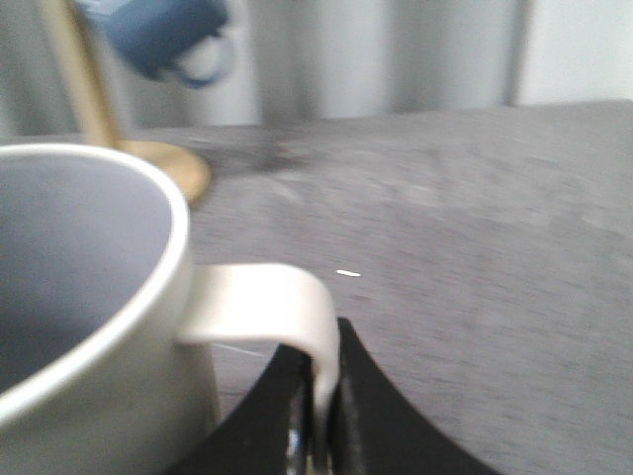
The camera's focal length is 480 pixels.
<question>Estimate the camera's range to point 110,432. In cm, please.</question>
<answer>About 7.5 cm.</answer>
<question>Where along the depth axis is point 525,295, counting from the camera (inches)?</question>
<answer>Its depth is about 10.4 in.</answer>
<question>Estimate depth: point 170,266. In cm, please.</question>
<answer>Roughly 7.7 cm from the viewpoint.</answer>
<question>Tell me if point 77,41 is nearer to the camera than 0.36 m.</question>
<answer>Yep.</answer>
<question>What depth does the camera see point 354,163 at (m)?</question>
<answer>0.407 m, roughly.</answer>
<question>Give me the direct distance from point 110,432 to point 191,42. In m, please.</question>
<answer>About 0.263 m, straight-line.</answer>
